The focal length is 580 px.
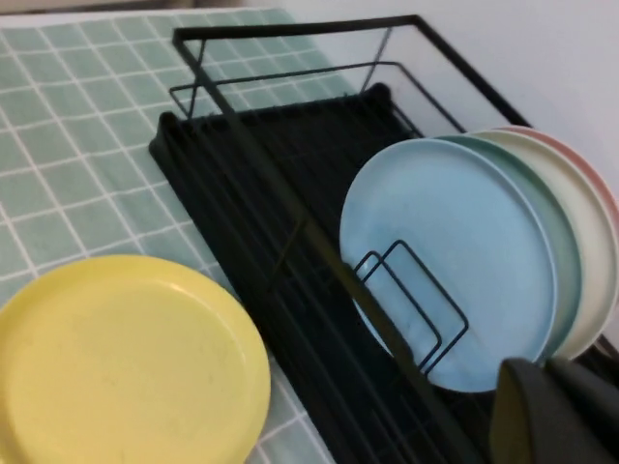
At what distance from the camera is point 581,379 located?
102mm

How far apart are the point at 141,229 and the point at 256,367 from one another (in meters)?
0.153

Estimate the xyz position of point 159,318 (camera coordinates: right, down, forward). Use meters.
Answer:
(-0.102, 0.057, 0.418)

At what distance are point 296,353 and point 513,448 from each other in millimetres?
334

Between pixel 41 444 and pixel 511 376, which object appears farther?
pixel 41 444

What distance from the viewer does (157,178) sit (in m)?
0.511

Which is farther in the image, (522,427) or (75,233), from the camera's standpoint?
(75,233)

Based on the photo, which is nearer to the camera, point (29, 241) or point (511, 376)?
point (511, 376)

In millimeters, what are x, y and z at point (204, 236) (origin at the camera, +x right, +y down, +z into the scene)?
(-81, -2, 484)

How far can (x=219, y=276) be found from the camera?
46.8 centimetres

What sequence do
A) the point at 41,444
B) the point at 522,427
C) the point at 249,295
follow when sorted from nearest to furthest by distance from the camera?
the point at 522,427 < the point at 41,444 < the point at 249,295

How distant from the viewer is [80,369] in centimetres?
37.7

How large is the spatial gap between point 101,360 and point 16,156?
204mm

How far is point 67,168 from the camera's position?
1.613 feet

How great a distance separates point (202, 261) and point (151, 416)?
0.137m

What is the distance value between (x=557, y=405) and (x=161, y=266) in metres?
0.373

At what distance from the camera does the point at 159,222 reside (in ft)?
1.593

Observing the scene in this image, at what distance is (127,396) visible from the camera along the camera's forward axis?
1.237 ft

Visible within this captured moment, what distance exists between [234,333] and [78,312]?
4.25 inches

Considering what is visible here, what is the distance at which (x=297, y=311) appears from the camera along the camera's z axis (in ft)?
1.494

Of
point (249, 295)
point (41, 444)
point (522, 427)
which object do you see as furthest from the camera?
point (249, 295)

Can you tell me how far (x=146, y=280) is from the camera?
16.97 inches

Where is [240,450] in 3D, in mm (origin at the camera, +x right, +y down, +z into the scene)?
(-40, 138, 380)
